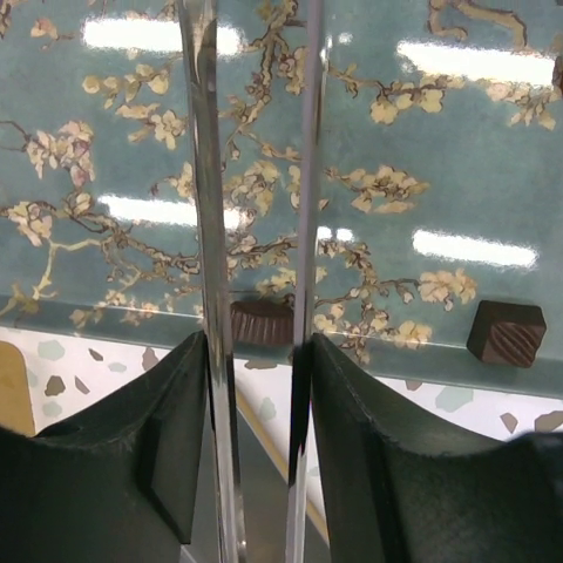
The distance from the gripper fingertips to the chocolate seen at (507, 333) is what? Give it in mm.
Approx. 118 mm.
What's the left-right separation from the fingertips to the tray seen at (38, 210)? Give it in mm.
Left: 114 mm.
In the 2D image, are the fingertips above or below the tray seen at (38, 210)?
Below.
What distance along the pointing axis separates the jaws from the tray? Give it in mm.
Approx. 99 mm.
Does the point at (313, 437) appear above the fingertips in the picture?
No.
